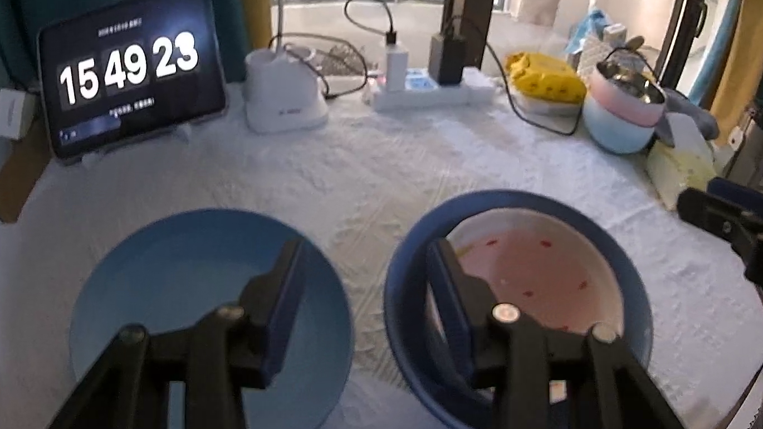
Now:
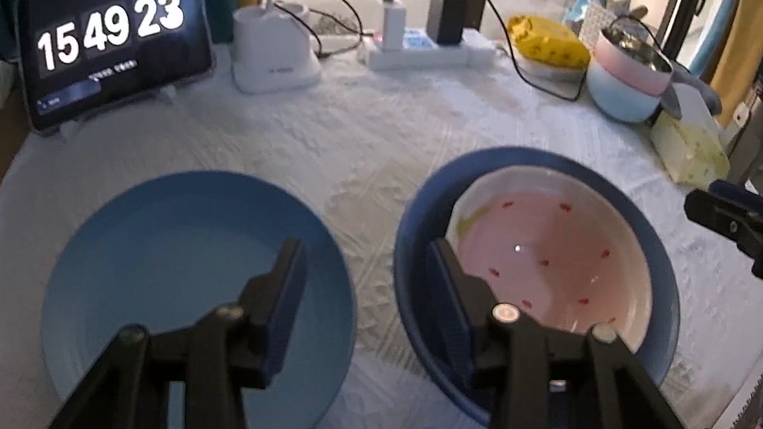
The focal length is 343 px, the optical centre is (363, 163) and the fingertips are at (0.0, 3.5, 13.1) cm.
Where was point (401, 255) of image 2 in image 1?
[395, 286]
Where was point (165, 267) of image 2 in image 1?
[183, 295]
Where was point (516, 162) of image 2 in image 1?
[501, 204]
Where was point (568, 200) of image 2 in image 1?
[549, 237]
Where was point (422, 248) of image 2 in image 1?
[416, 273]
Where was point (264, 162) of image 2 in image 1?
[275, 200]
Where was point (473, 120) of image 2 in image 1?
[470, 159]
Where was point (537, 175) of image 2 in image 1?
[520, 215]
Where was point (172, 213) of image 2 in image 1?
[191, 246]
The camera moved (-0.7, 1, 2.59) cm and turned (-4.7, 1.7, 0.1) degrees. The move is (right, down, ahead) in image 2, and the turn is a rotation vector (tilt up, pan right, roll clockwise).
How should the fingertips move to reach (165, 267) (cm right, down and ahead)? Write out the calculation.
In image 1: (183, 295)
Lens distortion: too large to triangulate
Depth ≈ 18.9 cm
Right of the camera ≈ -13.0 cm
Down from the camera ≈ 6.8 cm
Offset = (right, down, depth) - fingertips = (-13.0, 6.8, 18.9) - (0.0, 3.5, 13.1) = (-13.0, 3.3, 5.8) cm
Between the fingers? no
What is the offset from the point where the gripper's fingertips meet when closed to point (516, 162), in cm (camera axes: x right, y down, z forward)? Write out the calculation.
In image 1: (501, 204)
Lens distortion: too large to triangulate
Depth ≈ 18.4 cm
Right of the camera ≈ 8.8 cm
Down from the camera ≈ -0.1 cm
Offset = (right, down, depth) - fingertips = (8.8, -0.1, 18.4) - (0.0, 3.5, 13.1) = (8.8, -3.6, 5.3) cm
Between the fingers? no
